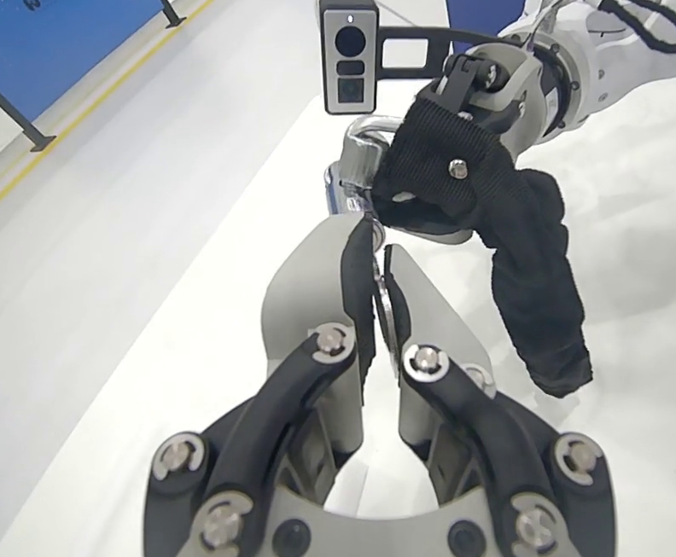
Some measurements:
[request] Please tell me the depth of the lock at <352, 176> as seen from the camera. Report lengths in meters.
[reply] Approx. 0.148 m
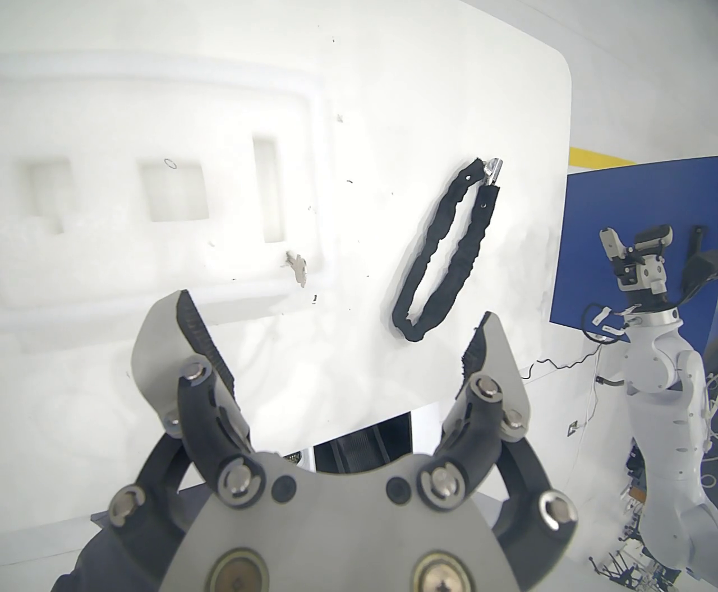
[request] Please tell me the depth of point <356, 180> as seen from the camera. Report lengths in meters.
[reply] Approx. 0.319 m
